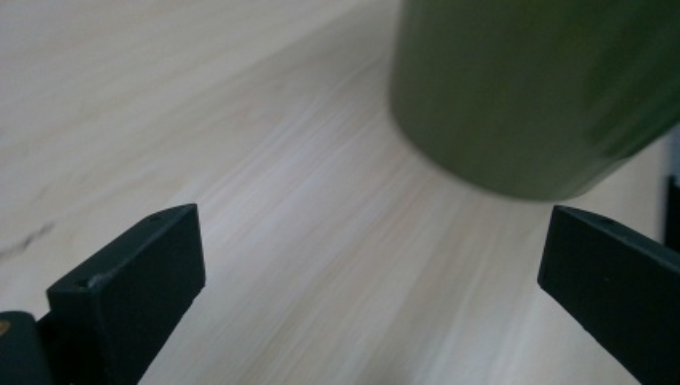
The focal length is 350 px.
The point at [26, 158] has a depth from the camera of 0.191 m.
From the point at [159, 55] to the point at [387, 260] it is 0.230 m.
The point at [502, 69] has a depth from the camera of 0.158 m.
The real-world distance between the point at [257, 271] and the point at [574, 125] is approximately 0.166 m.
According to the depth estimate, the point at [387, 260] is 0.178 m from the camera.
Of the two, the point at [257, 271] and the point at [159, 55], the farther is the point at [159, 55].
